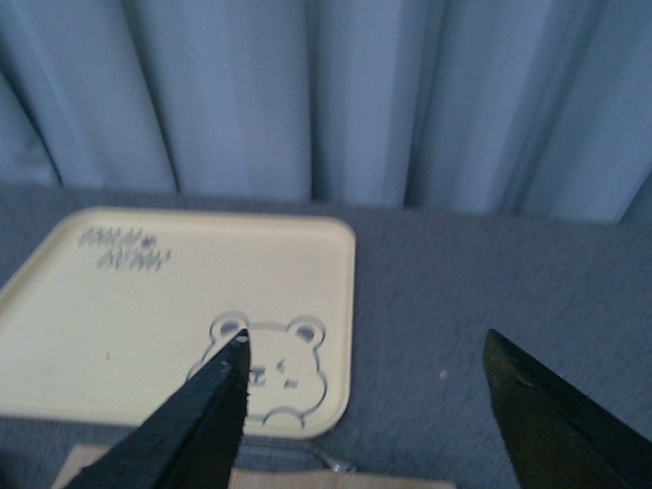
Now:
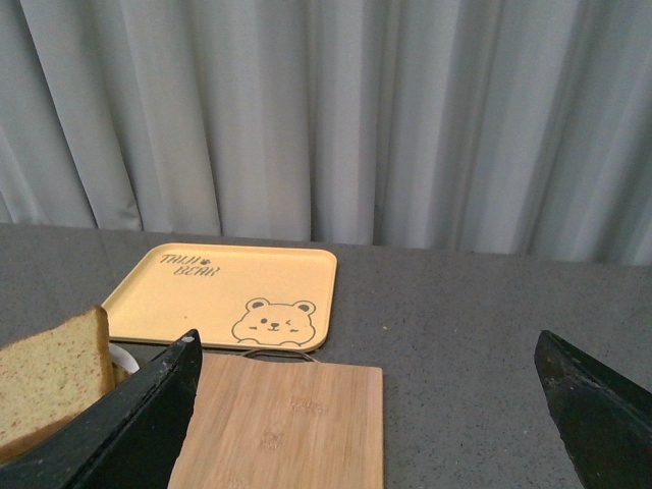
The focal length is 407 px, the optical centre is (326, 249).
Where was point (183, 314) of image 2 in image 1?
[106, 350]
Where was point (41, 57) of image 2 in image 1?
out of view
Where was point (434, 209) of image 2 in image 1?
[506, 154]
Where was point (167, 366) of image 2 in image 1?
on the gripper
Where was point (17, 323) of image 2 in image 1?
out of view
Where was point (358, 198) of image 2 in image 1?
[387, 136]
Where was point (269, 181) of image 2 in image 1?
[243, 110]
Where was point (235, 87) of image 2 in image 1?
out of view
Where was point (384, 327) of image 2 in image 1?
[442, 373]
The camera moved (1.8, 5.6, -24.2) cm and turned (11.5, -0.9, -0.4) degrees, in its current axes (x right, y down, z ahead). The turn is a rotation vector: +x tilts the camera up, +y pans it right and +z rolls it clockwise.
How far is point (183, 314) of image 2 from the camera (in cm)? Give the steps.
Same point in image 1: (106, 350)
Lens distortion: small
Corrected for the turn = (106, 350) rotated by (-11.5, 0.9, 0.4) degrees = (97, 440)
Disparity in y = 440 - 314 = 126 px
Pixels from centre = 440 - 249 = 191 px
Depth = (focal length * move down - pixels from centre * move ahead) / disparity = (407 * 5.6 - 191 * (-24.2)) / 126 = (2279.2 - (-4622.2)) / 126 = 6901.4 / 126 = 54.8 cm
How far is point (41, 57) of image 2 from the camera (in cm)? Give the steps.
Same point in image 1: out of view, so can't triangulate
Depth by eye ~ 58.8 cm
